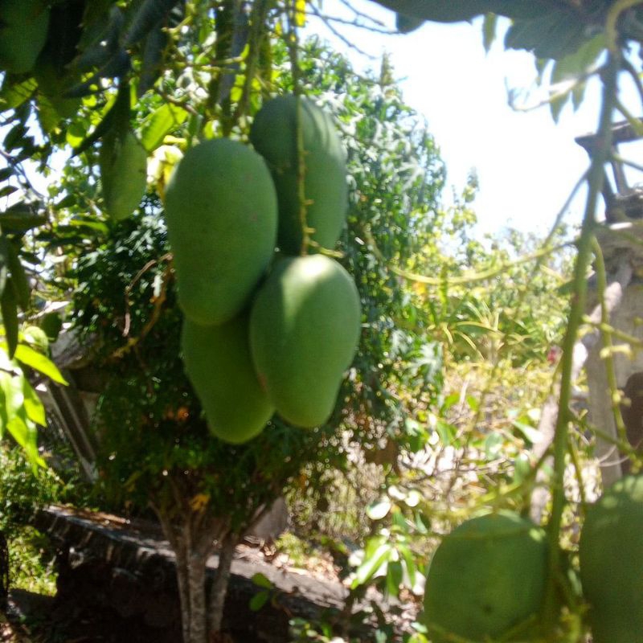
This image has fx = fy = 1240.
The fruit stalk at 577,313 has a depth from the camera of 68cm.
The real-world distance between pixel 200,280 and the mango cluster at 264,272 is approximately 5cm.
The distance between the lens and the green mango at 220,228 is 80cm.
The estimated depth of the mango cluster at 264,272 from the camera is 83cm.
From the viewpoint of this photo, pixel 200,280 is 80cm away.
